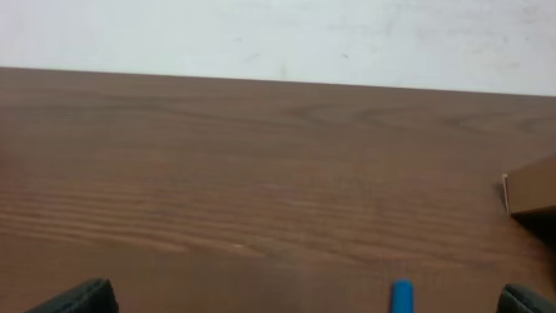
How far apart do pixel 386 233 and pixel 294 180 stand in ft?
0.35

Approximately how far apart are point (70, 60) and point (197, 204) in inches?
15.89

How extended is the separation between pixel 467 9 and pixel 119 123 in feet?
1.52

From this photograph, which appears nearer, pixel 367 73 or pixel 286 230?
pixel 286 230

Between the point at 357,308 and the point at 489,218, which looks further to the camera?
the point at 489,218

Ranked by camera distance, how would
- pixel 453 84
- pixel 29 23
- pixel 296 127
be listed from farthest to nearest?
pixel 29 23
pixel 453 84
pixel 296 127

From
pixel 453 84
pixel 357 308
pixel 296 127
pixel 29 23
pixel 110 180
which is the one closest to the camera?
pixel 357 308

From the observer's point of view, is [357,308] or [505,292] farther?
[357,308]

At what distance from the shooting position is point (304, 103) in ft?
1.79

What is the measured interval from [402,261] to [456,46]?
1.165ft

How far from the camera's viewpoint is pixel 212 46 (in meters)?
0.59

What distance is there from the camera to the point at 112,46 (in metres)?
0.61

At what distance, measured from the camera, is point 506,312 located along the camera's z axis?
0.09 m

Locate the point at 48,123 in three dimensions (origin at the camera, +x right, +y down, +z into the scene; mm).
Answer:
(-278, -40, 508)

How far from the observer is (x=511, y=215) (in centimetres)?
35.2

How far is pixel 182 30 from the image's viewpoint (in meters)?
0.58

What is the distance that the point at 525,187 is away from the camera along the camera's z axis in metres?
0.33

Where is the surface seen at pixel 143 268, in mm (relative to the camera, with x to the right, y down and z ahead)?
(-101, 84, 311)

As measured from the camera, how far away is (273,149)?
45.1cm

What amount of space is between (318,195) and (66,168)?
257 millimetres

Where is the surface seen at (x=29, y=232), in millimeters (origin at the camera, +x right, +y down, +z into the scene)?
(-205, 63, 347)

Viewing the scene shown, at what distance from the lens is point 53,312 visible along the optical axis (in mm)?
77

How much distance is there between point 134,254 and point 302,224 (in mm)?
137
